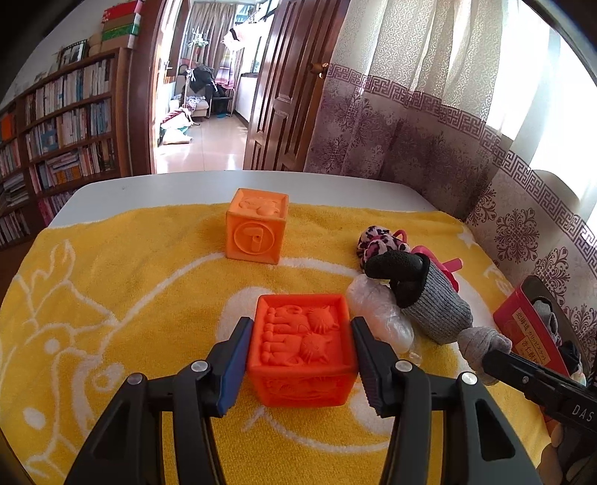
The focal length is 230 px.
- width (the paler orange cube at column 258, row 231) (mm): 54
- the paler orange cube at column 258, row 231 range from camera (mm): 200
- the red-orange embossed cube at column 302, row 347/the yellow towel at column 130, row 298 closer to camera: red-orange embossed cube
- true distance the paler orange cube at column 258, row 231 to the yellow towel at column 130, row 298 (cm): 13.0
